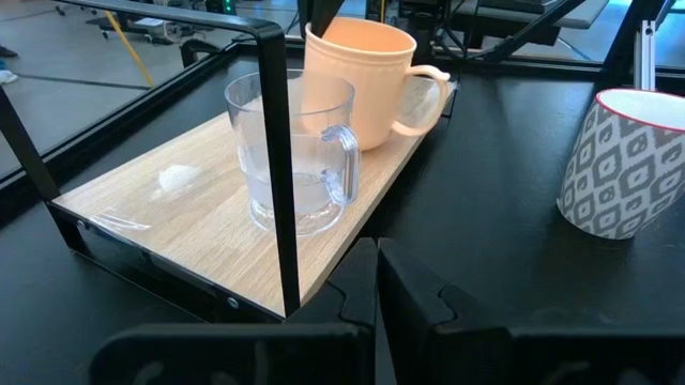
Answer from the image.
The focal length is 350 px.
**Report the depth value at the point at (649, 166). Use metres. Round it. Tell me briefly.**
Close to 0.24 meters.

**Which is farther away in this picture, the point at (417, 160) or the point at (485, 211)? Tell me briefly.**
The point at (417, 160) is the farther one.

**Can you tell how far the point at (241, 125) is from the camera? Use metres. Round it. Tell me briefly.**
It's roughly 0.18 meters from the lens.

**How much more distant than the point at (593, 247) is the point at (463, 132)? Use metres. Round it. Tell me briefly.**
I'd say 0.16 meters.

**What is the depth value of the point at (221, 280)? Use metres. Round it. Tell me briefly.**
Maybe 0.19 meters.

